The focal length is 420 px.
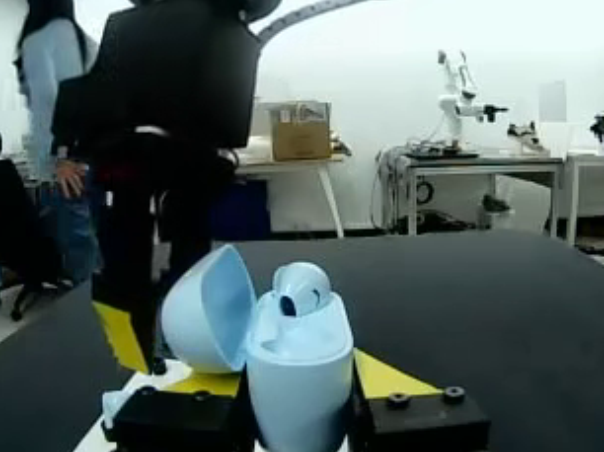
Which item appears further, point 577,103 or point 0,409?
point 577,103

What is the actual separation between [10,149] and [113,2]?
61.50 inches

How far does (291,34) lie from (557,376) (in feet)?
9.944

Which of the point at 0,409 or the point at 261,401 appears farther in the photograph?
the point at 0,409

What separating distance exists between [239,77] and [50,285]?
2.681 metres

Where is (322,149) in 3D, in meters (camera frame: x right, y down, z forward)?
(0.121, -0.448, 2.400)

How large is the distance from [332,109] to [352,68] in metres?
0.343

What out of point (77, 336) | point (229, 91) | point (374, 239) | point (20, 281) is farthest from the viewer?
point (20, 281)

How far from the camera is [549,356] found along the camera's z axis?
11.15 inches

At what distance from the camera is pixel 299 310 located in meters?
0.103

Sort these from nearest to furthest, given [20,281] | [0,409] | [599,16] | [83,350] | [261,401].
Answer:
[261,401] → [0,409] → [83,350] → [20,281] → [599,16]

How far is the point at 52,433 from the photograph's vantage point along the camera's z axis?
21.8 cm

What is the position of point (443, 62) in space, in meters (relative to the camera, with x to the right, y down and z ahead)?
(0.972, -1.115, 2.588)

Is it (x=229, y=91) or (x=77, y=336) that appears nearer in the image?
(x=229, y=91)

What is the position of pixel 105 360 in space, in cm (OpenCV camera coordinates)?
(-16.8, 11.8, 31.9)

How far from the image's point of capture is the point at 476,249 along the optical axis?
568 millimetres

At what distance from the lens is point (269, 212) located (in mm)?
3156

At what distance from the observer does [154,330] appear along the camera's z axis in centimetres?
18.1

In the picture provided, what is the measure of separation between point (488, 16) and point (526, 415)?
326.2 centimetres

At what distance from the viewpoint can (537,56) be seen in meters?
2.690

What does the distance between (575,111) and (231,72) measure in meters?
3.479

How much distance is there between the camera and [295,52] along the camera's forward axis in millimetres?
2882

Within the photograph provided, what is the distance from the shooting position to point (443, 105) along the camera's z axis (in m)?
2.554
